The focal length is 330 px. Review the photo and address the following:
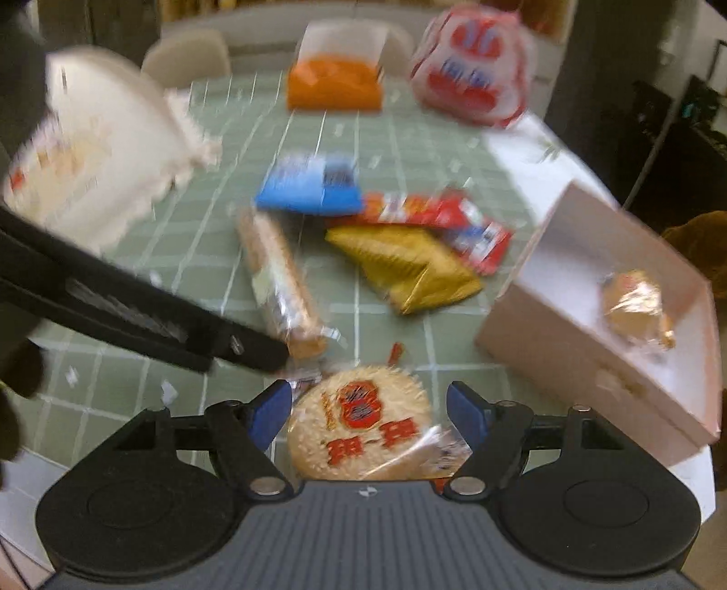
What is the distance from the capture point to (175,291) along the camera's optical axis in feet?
0.81

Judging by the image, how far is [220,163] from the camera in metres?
0.37

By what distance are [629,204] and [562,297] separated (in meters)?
2.33

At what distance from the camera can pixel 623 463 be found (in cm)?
5.2

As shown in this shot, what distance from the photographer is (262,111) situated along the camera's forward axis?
1.538ft

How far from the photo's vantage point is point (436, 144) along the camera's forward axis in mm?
426

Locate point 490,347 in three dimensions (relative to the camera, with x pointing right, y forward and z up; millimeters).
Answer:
(84, 222, -28)

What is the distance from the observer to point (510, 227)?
1.073 ft

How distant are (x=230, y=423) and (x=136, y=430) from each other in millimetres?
27

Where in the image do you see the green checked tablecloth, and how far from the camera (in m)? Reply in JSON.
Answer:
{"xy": [204, 253], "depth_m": 0.273}

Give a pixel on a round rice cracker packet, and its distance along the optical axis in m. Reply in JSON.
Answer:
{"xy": [358, 427], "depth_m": 0.132}

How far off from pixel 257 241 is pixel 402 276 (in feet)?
0.36

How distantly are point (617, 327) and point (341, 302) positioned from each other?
0.804ft

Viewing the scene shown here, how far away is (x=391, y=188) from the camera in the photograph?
349 mm

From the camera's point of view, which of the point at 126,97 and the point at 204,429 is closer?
the point at 204,429

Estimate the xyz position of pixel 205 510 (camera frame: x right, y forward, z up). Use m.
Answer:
(-0.028, 0.046, -0.035)

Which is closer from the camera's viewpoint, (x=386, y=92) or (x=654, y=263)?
(x=654, y=263)

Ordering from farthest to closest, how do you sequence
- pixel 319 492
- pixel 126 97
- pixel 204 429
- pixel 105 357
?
pixel 126 97
pixel 105 357
pixel 204 429
pixel 319 492

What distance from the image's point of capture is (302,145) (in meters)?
0.40
